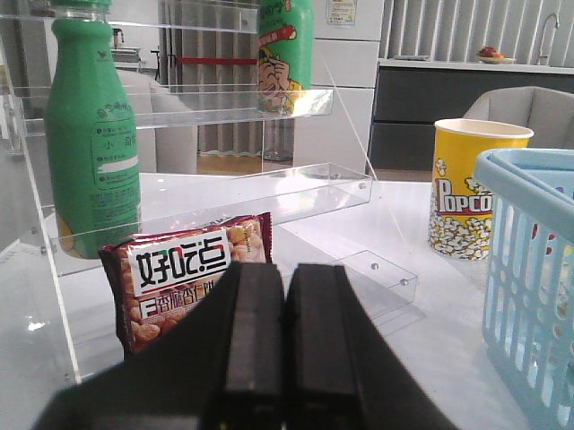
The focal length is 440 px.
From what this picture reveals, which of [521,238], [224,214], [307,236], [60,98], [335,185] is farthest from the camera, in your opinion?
[307,236]

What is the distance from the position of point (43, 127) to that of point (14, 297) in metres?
0.236

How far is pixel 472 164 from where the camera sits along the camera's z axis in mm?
555

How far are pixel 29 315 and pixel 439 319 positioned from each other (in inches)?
16.65

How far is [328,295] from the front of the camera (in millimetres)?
95

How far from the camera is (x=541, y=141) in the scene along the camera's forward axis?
156.9 cm

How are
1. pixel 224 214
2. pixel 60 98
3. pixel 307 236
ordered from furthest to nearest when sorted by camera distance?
pixel 307 236 → pixel 224 214 → pixel 60 98

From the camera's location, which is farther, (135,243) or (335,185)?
(335,185)

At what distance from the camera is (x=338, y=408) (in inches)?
2.64

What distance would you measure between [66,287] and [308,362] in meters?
0.506

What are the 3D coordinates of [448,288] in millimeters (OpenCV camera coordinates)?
(195, 113, 536)

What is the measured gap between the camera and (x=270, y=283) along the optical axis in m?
0.101

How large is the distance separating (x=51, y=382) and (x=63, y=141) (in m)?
0.198

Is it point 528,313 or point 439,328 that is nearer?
point 528,313

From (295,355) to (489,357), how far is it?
0.405 m

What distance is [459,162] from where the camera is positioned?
1.846 ft

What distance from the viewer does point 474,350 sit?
1.395 feet

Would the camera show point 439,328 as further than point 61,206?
Yes

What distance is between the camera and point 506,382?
0.380 m

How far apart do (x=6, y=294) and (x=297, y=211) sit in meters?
0.329

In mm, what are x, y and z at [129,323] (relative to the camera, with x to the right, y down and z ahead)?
(-115, 93, 321)

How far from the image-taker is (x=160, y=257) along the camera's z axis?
331 mm

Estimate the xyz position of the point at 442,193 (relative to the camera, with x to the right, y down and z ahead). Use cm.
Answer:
(20.8, -0.2, 59.3)
